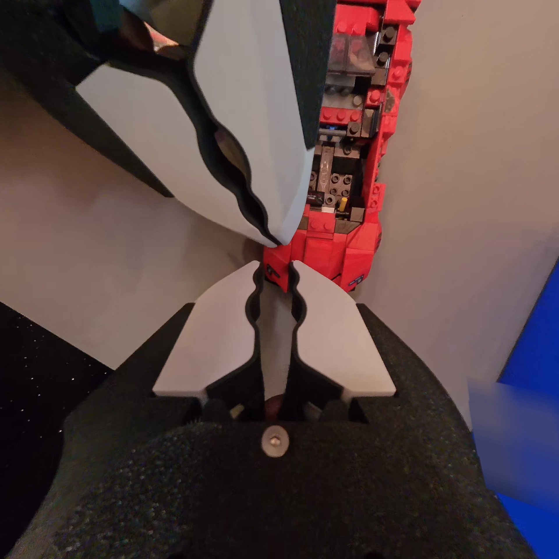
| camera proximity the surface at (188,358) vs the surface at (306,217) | the surface at (188,358) |
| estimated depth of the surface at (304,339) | 7.9 centimeters |
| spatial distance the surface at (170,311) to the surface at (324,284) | 12.6 centimeters |
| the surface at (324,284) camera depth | 10.6 centimeters |
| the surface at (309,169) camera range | 8.8 centimeters |
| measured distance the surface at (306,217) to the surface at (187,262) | 9.1 centimeters |
